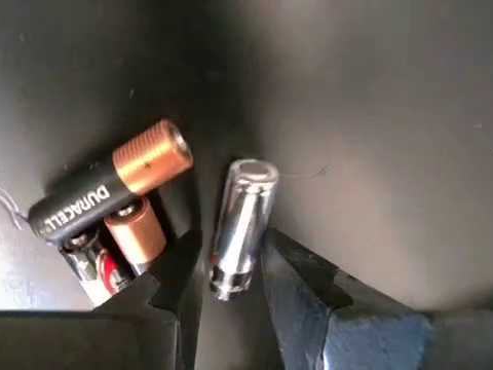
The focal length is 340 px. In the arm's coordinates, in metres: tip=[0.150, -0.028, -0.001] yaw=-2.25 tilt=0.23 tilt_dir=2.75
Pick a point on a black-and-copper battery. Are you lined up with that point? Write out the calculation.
Black-and-copper battery: pixel (151, 158)
Where the gripper would land: (229, 244)
Gap right in the picture ≈ -0.023 m
Gap up in the picture ≈ 0.034 m
Picture right, in the arm's axes = (cos(yaw), sin(yaw)) = (cos(-2.25), sin(-2.25)) = (-0.628, -0.778)
Picture up, in the arm's axes = (-sin(yaw), cos(yaw)) = (0.778, -0.628)
Move = gap right · picture right + gap up · picture up = -0.023 · (-0.628, -0.778) + 0.034 · (0.778, -0.628) = (0.041, -0.003) m
Target = tip + move = (0.150, -0.028) + (0.041, -0.003) = (0.191, -0.031) m
Length of the move = √(0.041² + (-0.003)²) = 0.041 m
Lined up (within 0.02 m)? 0.041 ≥ 0.02, so no
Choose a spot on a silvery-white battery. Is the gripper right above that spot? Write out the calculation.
Silvery-white battery: pixel (252, 180)
Where the gripper would land: (229, 244)
Gap right in the picture ≈ 0.004 m
Gap up in the picture ≈ 0.025 m
Picture right, in the arm's axes = (cos(yaw), sin(yaw)) = (cos(-2.25), sin(-2.25)) = (-0.628, -0.778)
Picture up, in the arm's axes = (-sin(yaw), cos(yaw)) = (0.778, -0.628)
Move = gap right · picture right + gap up · picture up = 0.004 · (-0.628, -0.778) + 0.025 · (0.778, -0.628) = (0.017, -0.019) m
Target = tip + move = (0.150, -0.028) + (0.017, -0.019) = (0.167, -0.047) m
Length of the move = √(0.017² + (-0.019)²) = 0.025 m
Lined up (within 0.02 m)? 0.025 ≥ 0.02, so no
